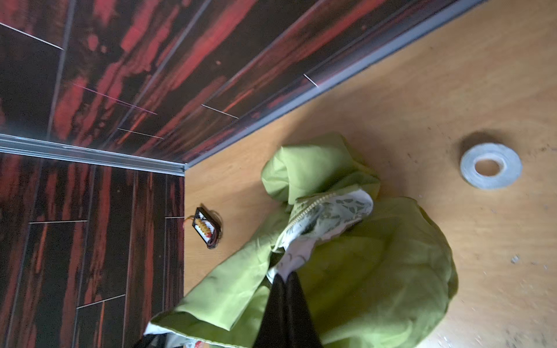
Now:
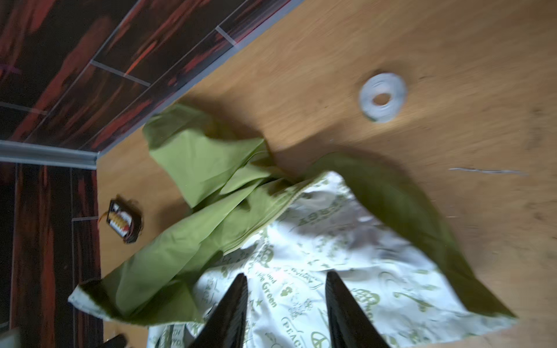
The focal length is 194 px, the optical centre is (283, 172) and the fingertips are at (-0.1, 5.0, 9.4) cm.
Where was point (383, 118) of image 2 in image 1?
[487, 187]
